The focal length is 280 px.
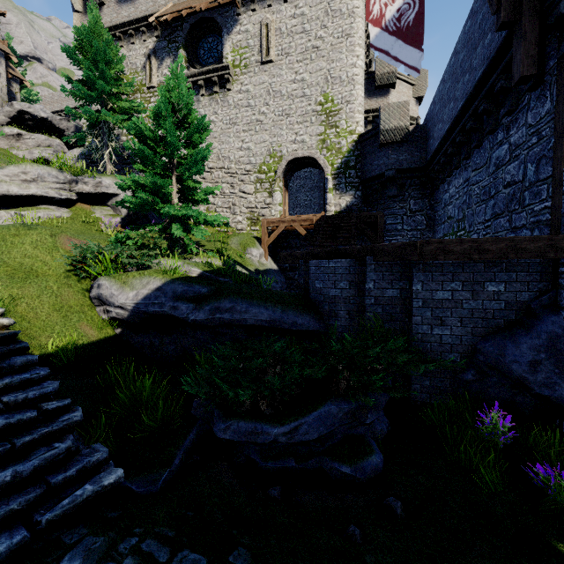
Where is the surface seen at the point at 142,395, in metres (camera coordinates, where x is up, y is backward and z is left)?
(-2.22, -5.52, 2.73)

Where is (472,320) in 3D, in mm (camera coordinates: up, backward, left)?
(-788, -5797, -3922)

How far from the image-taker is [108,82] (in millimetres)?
15602

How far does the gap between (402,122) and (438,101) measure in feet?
7.12

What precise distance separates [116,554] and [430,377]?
5880 millimetres

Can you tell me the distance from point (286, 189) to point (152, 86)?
11841 mm

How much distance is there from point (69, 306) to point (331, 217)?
436 inches

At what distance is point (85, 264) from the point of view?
802 centimetres

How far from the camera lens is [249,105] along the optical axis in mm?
17656

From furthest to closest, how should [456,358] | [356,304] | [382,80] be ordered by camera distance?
1. [382,80]
2. [356,304]
3. [456,358]

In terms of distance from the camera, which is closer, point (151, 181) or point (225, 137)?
point (151, 181)

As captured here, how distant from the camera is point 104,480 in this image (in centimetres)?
352

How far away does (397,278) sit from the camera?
6.41m

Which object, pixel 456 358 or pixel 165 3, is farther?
pixel 165 3

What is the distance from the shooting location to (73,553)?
2797mm

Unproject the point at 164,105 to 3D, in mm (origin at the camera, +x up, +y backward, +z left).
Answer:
(6129, -9781, 4081)

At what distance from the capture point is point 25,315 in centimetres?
631

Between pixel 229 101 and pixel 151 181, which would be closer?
pixel 151 181

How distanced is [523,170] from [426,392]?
5.42 meters

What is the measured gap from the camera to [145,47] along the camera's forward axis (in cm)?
1948

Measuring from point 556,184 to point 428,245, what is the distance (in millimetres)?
2549

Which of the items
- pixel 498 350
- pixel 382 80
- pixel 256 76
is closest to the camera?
pixel 498 350

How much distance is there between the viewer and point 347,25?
15.9 meters
